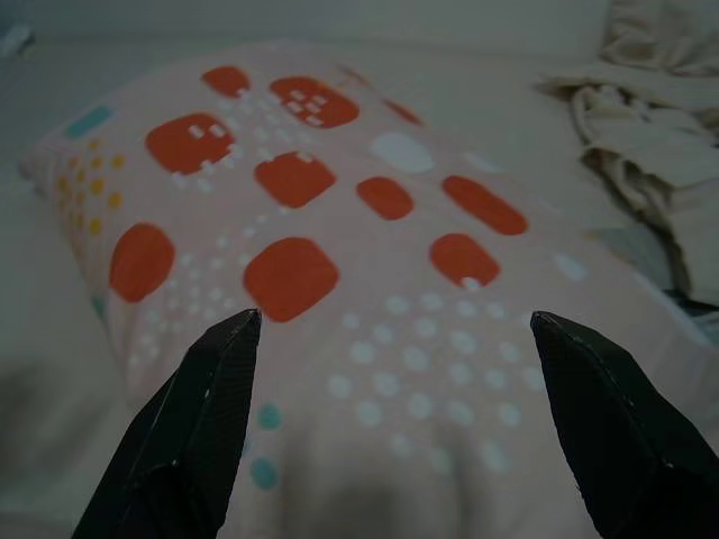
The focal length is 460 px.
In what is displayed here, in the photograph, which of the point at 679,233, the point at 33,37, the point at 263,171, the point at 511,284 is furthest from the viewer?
the point at 33,37

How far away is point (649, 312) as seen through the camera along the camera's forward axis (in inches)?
12.94

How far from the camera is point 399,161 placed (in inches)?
15.35

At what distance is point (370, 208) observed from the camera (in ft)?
1.147

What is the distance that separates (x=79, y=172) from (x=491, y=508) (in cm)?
41.2

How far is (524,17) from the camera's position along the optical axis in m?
0.829

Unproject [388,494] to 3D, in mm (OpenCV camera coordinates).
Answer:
(17, 118, 240)

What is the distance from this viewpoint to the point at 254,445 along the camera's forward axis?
26.4cm

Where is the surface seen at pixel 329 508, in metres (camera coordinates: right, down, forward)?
(-0.014, 0.125, 0.242)

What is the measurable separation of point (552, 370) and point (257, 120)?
14.27 inches

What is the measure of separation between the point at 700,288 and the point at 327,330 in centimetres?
41.4

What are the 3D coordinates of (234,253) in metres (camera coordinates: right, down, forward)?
(-0.088, -0.011, 0.333)

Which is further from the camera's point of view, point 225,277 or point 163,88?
point 163,88

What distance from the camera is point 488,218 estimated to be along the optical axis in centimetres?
35.7

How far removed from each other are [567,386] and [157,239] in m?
0.321

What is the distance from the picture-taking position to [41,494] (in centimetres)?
34.2

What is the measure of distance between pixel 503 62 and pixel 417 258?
0.679 metres

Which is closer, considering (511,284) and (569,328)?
(569,328)

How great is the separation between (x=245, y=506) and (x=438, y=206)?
24.3 centimetres

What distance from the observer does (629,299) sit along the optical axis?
13.00 inches

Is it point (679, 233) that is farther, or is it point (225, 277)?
point (679, 233)

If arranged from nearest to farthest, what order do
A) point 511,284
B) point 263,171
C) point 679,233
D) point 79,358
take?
point 511,284 → point 263,171 → point 79,358 → point 679,233

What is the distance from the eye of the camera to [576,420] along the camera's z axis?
0.297 feet
